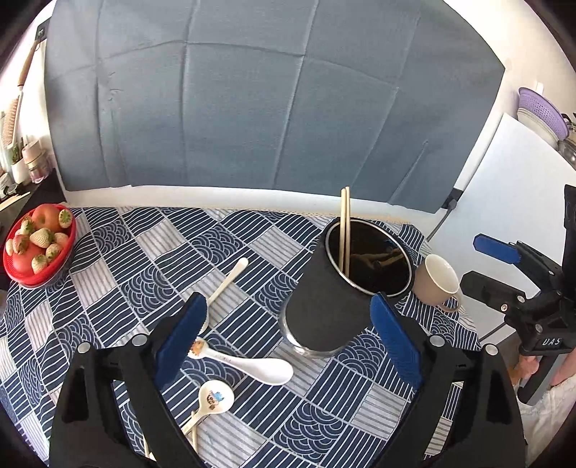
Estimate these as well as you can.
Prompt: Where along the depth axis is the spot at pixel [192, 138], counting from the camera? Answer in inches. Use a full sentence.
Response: The camera sees the spot at pixel [192, 138] at a depth of 14.9 in.

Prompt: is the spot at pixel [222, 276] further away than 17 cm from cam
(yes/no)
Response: yes

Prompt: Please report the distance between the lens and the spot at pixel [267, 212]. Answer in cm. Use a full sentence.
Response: The spot at pixel [267, 212] lies at roughly 45.5 cm from the camera.

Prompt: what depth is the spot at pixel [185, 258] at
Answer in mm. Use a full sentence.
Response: The estimated depth of the spot at pixel [185, 258] from the camera is 338 mm.

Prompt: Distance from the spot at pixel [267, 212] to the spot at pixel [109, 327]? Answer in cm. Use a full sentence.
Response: A string stretched from the spot at pixel [109, 327] to the spot at pixel [267, 212] would measure 36.2 cm.

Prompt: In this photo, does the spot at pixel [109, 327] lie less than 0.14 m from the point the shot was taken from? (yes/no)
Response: no

